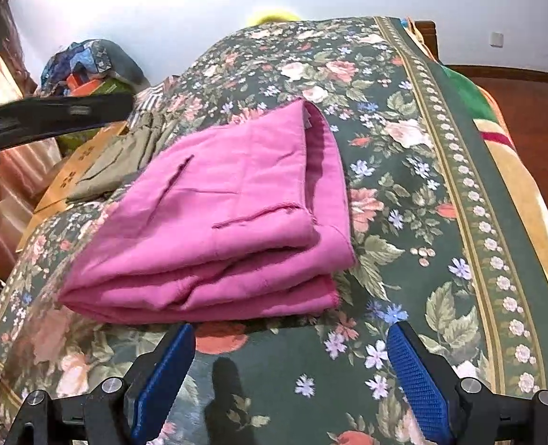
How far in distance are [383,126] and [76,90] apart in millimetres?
1771

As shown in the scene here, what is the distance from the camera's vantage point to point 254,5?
1239mm

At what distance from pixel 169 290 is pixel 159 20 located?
5.939 ft

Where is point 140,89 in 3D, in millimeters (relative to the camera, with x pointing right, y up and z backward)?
(-889, 904, -1653)

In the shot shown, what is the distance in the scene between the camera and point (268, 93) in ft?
1.25

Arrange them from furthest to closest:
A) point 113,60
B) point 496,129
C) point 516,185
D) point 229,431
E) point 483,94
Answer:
point 113,60 → point 483,94 → point 496,129 → point 516,185 → point 229,431

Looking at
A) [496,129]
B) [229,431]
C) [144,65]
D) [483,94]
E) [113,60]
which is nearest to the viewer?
[229,431]

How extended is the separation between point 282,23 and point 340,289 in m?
0.79

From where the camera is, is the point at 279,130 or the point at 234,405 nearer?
the point at 234,405

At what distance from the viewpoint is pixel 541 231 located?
17.1 cm

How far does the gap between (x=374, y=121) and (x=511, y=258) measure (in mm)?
214

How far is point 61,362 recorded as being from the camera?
0.429 ft

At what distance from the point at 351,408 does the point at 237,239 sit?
0.10m

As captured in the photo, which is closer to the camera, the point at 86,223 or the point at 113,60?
the point at 86,223

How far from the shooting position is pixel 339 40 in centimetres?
46.5

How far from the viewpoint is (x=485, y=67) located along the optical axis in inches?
47.67

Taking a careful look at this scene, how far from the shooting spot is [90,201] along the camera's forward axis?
1.478 ft

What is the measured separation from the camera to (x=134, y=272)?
132mm

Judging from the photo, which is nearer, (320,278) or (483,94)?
(320,278)

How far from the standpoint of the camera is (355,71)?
37.4 cm

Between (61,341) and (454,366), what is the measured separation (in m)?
0.25

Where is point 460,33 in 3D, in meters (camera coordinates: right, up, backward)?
(0.996, 1.098, -1.120)

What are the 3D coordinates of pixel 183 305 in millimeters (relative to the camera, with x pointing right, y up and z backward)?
(-44, -39, -132)
